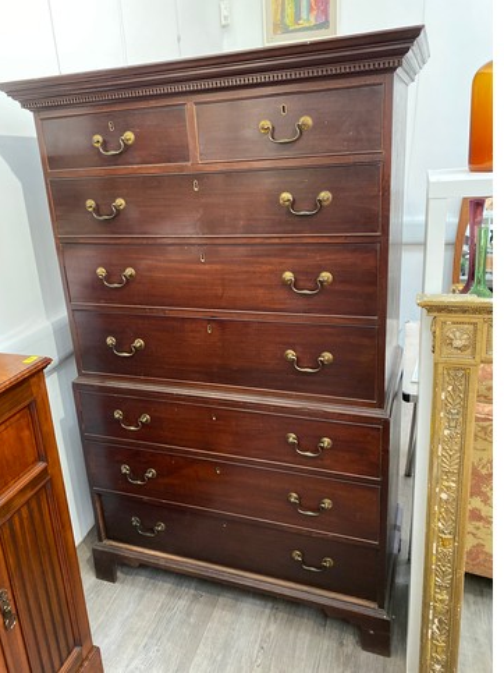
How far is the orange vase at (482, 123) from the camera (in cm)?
106.8
